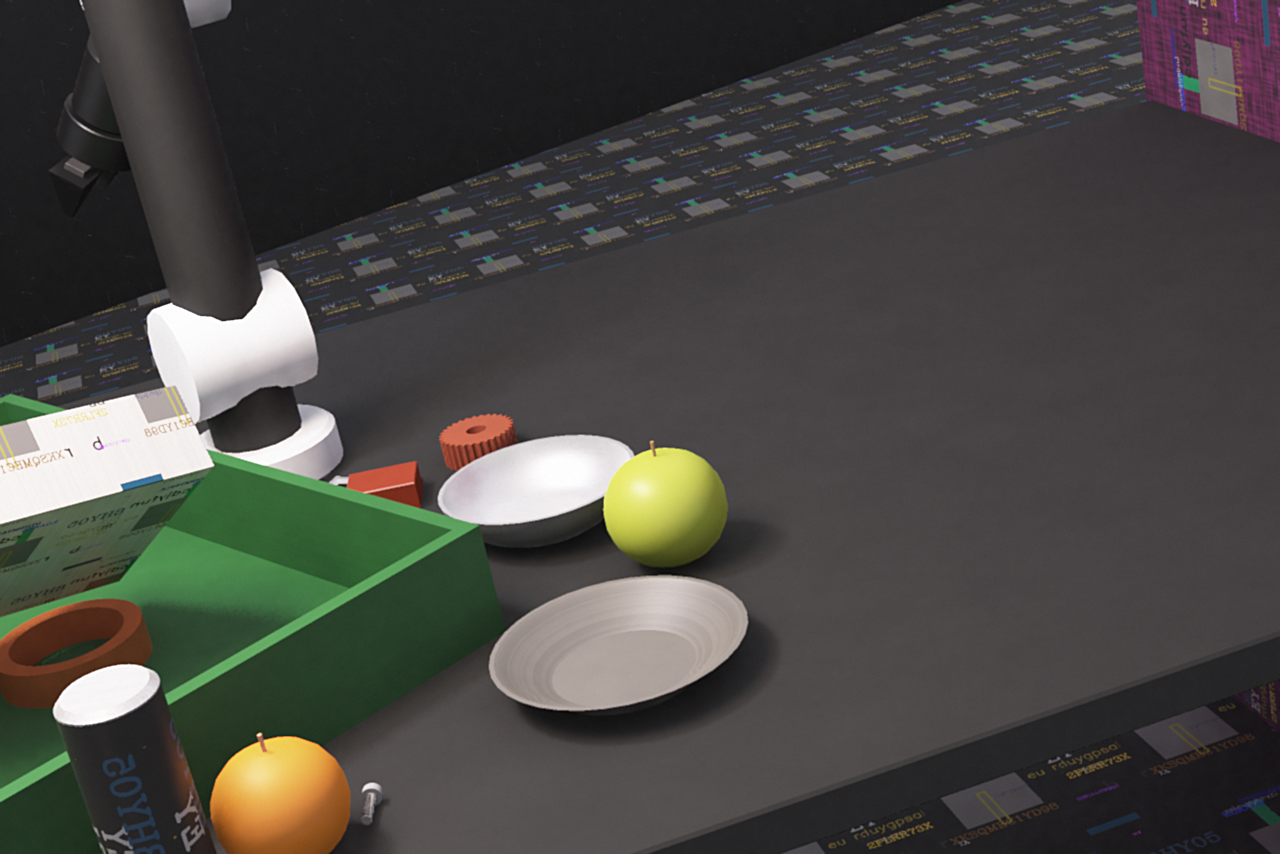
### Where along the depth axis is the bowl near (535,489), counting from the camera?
Roughly 1.44 m.

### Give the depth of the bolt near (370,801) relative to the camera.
It's roughly 1.09 m from the lens.

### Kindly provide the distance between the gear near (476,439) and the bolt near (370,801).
Estimated: 0.46 m.

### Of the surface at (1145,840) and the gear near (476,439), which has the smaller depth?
The gear near (476,439) is closer to the camera.

